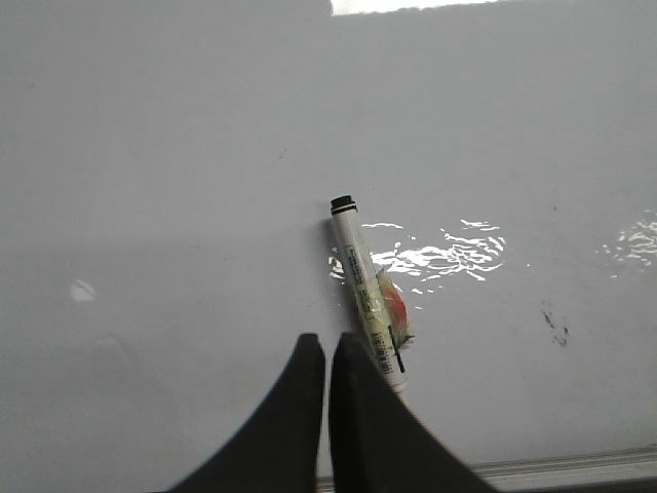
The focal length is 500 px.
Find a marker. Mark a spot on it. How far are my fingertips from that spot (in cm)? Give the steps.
Where the fingertips would meet: at (327, 370), depth ≈ 11.6 cm
Marker: at (352, 247), depth ≈ 29.6 cm
Ahead = object depth − fingertip depth = 29.6 − 11.6 = 18.0 cm
Right of the fingertips ≈ 1.4 cm
Down from the fingertips ≈ -2.1 cm
Distance = √(ahead² + right² + down²) = √(18.0² + 1.4² + (-2.1)²) = 18.2 cm
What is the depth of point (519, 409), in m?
0.321
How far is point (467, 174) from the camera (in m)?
0.330
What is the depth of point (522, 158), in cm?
33.4
